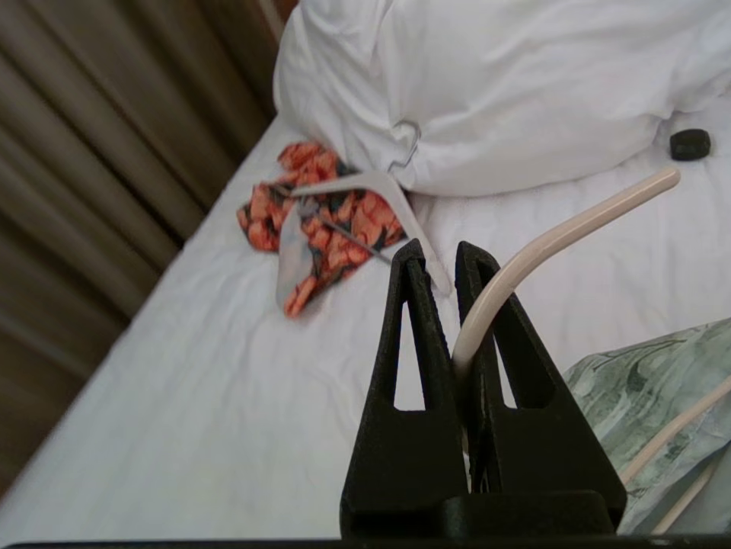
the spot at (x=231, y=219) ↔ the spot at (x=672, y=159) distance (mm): 879
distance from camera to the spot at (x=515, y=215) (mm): 800
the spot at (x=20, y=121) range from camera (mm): 1330
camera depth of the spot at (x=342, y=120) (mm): 964
